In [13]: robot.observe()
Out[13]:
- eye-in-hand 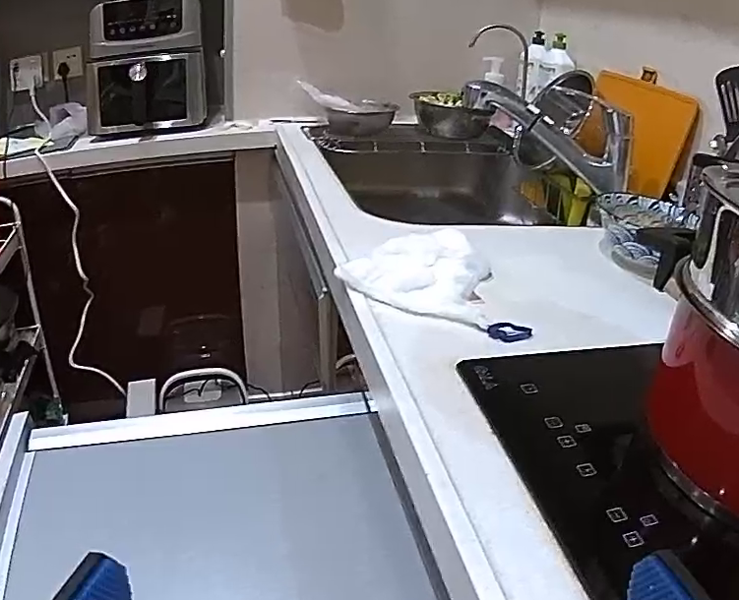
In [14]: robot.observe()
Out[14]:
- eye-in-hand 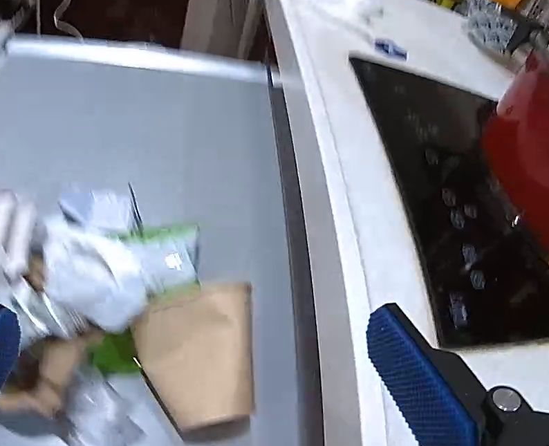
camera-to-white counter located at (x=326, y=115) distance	32.4 centimetres
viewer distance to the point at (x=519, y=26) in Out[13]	135.9 centimetres
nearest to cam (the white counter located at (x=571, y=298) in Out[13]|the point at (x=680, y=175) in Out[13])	the white counter located at (x=571, y=298) in Out[13]
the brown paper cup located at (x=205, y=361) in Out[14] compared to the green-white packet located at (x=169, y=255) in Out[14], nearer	the brown paper cup
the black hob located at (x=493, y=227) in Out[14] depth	30.1 centimetres
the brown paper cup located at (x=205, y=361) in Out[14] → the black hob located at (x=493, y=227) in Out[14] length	23.2 centimetres
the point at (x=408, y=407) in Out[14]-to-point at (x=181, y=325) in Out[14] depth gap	16.9 centimetres
